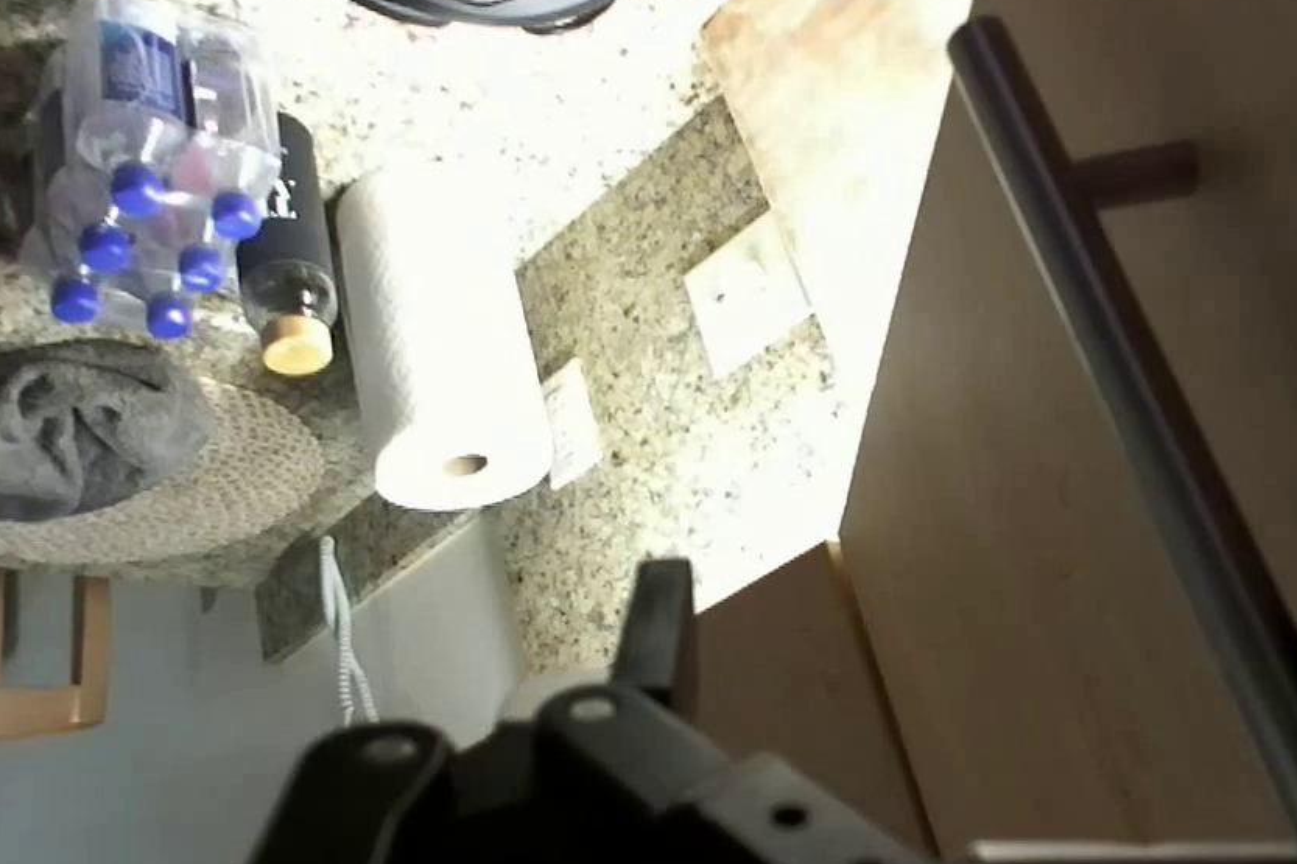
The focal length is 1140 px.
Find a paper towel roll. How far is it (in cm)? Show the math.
Pixel: (449, 388)
Edges: (400, 169), (472, 507)
Span in pixels = √((472 - 400)² + (507 - 169)²) = 346 px
Actual span ≈ 32.2 cm
Distance = focal length × actual span / span in pixels = 1140 × 32.2 / 346 = 106.1 cm
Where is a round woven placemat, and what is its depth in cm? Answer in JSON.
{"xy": [248, 484], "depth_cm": 123.8}
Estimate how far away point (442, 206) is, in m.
1.065
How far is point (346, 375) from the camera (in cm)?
112.7
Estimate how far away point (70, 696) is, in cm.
147.3
